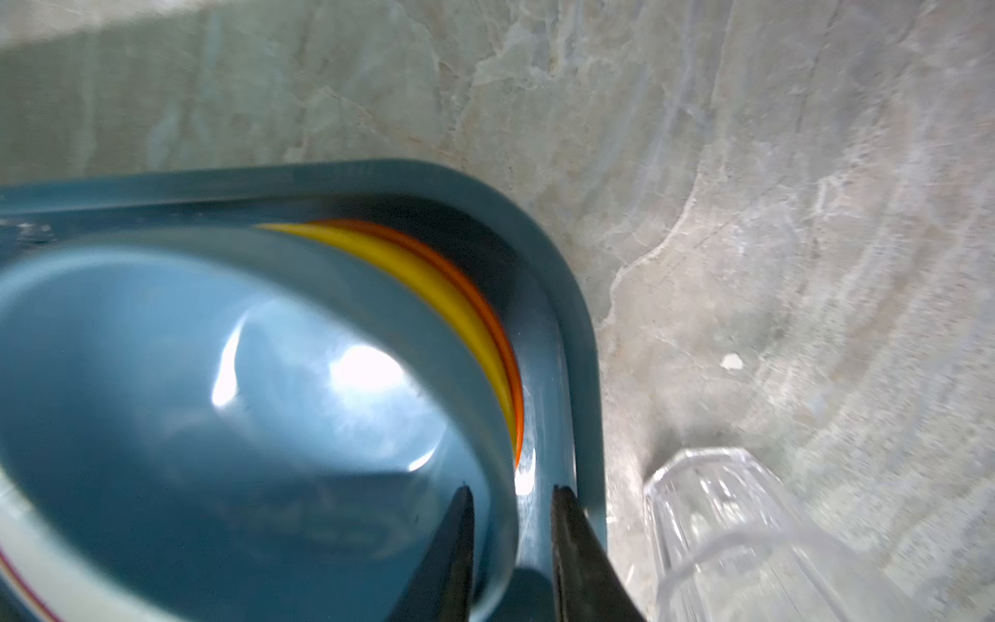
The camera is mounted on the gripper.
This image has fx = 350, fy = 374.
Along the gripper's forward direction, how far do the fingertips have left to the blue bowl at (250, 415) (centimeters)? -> 2.3 cm
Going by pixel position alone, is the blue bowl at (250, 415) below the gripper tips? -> no
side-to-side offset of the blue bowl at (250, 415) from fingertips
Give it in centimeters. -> 8.2 cm left
